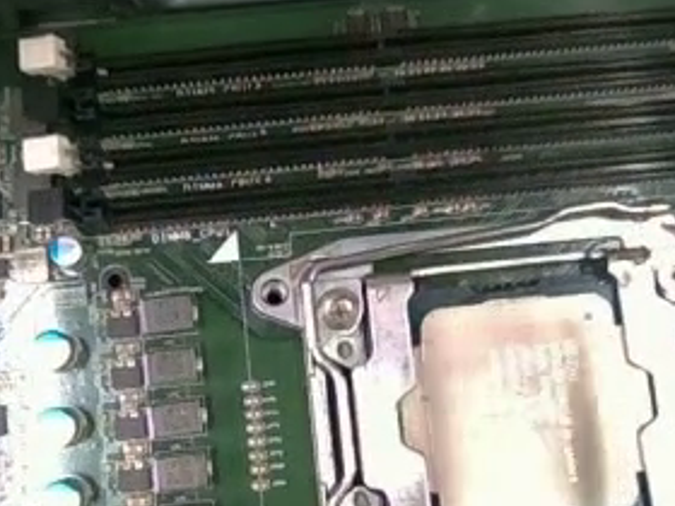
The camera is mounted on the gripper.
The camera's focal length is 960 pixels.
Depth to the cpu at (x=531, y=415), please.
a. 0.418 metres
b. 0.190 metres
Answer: b.
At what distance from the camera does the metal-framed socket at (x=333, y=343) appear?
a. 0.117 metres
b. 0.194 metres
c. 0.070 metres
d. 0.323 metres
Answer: b.
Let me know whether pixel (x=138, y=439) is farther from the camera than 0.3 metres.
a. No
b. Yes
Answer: a.
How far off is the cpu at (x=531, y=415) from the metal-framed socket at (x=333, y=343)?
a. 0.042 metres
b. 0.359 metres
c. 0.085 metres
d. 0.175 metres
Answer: a.
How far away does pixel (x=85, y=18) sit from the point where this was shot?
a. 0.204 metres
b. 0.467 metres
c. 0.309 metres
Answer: a.
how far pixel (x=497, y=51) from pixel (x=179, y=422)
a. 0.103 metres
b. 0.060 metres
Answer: a.
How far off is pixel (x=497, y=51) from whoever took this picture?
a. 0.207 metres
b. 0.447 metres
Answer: a.
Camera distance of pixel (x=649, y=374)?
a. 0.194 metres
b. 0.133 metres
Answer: a.
